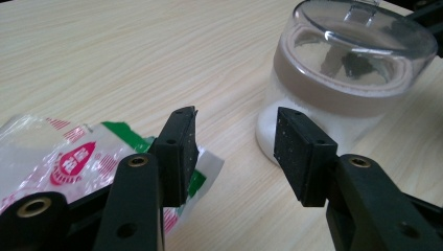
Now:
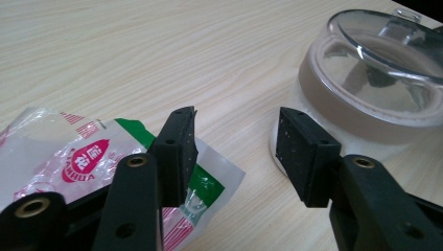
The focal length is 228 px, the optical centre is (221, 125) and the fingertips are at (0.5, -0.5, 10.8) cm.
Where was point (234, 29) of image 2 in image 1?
[219, 32]
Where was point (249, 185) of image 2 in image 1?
[239, 180]
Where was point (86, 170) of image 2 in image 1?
[73, 173]
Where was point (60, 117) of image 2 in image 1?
[45, 123]
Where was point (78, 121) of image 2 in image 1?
[65, 126]
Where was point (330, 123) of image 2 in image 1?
[306, 104]
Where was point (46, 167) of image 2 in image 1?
[34, 173]
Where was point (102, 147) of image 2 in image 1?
[89, 150]
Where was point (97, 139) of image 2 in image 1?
[84, 142]
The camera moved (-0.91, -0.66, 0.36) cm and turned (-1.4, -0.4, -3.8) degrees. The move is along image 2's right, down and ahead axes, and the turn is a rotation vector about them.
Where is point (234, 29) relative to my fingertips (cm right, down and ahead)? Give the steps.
In image 1: (219, 32)
Lens distortion: small
With the camera's turn undone = (219, 32) rotated by (1.4, 0.4, 3.8) degrees = (227, 26)
Disparity in x = 227 - 234 = -7 px, too small to triangulate
Depth ~ 30.6 cm
Right of the camera = (x - centre x) * depth / focal length = (234 - 221) * 30.6 / 228 = 1.7 cm
Down from the camera = (y - centre y) * depth / focal length = (29 - 125) * 30.6 / 228 = -12.9 cm
From the fingertips = (right, down, depth) - fingertips = (1.7, -12.9, 30.6) - (0.5, -0.5, 10.8) = (1.2, -12.4, 19.8) cm
If I closed now, would that point be between the fingertips? no
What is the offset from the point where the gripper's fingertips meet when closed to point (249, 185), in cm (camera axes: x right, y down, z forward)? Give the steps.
In image 1: (239, 180)
Lens distortion: small
With the camera's turn undone = (239, 180) rotated by (1.4, 0.4, 3.8) degrees = (237, 175)
Disparity in x = 237 - 249 = -12 px
Pixels from centre = 237 - 221 = 16 px
Depth = (focal length * move right - pixels from centre * move ahead) / disparity = (228 * (-0.91) - 16 * 0.36) / (-12) = (-207.48 - 5.76) / (-12) = -213.24 / (-12) = 17.8 cm
Right of the camera = (x - centre x) * depth / focal length = (249 - 221) * 17.8 / 228 = 2.2 cm
Down from the camera = (y - centre y) * depth / focal length = (185 - 125) * 17.8 / 228 = 4.7 cm
From the fingertips = (right, down, depth) - fingertips = (2.2, 4.7, 17.8) - (0.5, -0.5, 10.8) = (1.7, 5.2, 7.0) cm
If I closed now, would that point be between the fingertips? no
